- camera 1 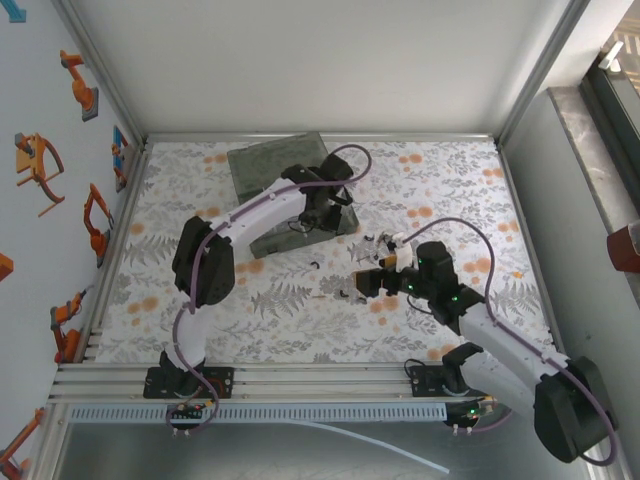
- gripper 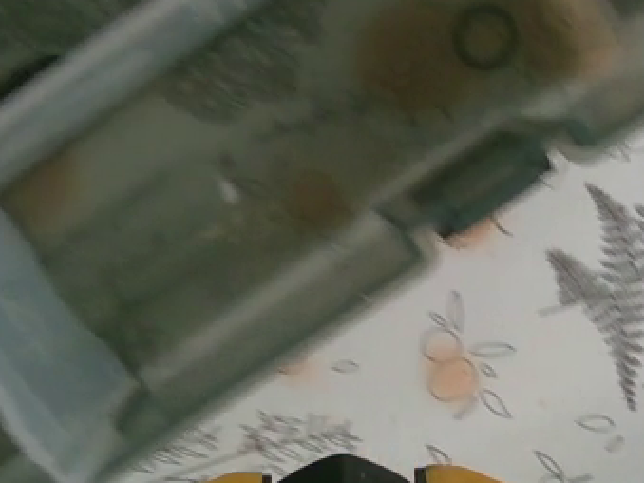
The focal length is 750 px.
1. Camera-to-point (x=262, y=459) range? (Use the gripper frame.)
19.8 centimeters
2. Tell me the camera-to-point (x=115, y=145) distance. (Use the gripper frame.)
18.1 centimeters
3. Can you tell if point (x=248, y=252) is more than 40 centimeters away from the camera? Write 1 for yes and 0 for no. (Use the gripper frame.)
0
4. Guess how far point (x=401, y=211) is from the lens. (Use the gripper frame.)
18.6 centimeters
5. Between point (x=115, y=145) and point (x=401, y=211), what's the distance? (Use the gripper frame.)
7.2 centimeters
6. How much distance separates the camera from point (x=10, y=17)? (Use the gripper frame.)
17.6 centimeters
